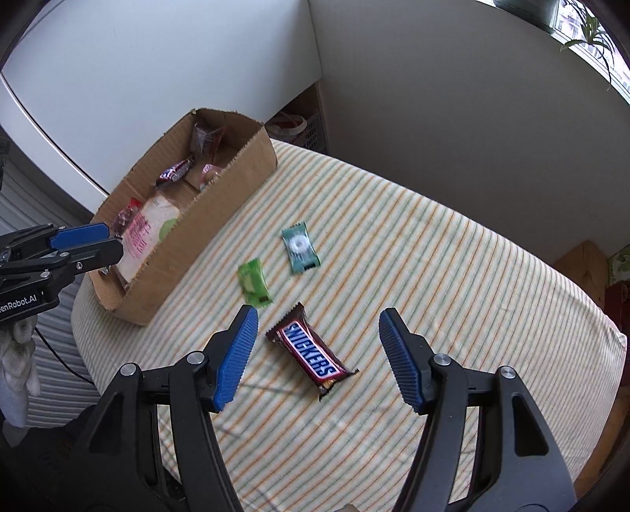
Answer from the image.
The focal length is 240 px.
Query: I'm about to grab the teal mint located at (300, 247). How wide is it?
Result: 1.0 inches
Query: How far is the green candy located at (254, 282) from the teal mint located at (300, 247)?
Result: 2.2 inches
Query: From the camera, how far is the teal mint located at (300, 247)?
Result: 9.1 inches
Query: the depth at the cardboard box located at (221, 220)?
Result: 10.0 inches
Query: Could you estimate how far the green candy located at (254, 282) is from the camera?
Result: 8.8 inches
